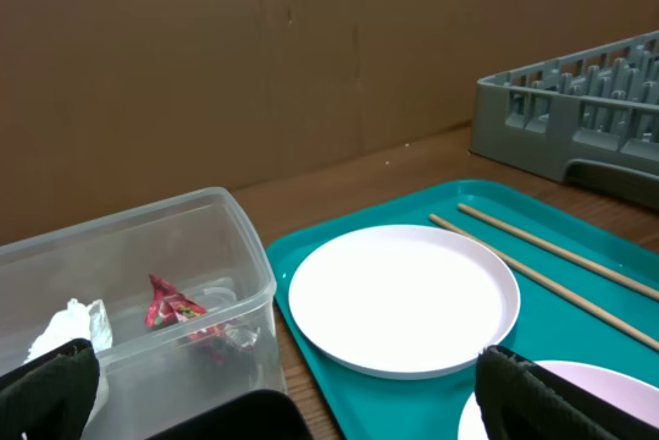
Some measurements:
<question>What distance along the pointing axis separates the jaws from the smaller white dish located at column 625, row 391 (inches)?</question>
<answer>2.8 in.</answer>
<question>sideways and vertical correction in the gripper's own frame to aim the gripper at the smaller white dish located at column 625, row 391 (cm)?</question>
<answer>Right 17.2 cm, then down 9.3 cm.</answer>
